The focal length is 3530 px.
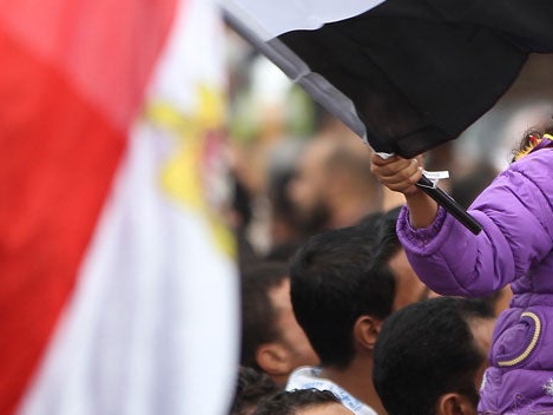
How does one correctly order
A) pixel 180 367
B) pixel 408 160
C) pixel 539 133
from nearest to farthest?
pixel 180 367 → pixel 408 160 → pixel 539 133

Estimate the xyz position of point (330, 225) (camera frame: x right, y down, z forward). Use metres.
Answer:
(0.29, 0.10, 19.03)

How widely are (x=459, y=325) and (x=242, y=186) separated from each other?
37.7 feet

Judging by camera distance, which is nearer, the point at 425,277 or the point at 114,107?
the point at 114,107

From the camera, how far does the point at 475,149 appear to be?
24109 millimetres

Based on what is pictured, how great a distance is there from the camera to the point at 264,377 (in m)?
10.6

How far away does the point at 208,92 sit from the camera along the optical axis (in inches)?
220

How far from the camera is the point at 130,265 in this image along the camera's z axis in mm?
5450

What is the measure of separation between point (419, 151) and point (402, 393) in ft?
7.18

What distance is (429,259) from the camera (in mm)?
8375

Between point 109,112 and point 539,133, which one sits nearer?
point 109,112

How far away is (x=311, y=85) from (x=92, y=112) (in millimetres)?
2773

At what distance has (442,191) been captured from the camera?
8.45 meters

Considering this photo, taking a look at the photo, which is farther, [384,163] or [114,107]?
[384,163]

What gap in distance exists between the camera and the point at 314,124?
27.0 m

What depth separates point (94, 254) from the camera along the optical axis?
18.0ft

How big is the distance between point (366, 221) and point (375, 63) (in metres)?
3.45

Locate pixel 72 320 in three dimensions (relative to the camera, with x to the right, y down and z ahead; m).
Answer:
(-0.31, 0.17, 5.41)

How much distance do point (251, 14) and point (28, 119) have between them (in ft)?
9.13

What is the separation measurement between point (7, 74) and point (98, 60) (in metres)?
0.15

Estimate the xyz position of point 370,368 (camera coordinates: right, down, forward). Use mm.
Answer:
(306, 521, 11429)

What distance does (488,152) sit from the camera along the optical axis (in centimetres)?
2259

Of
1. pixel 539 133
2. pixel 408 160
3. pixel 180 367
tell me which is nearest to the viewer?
pixel 180 367
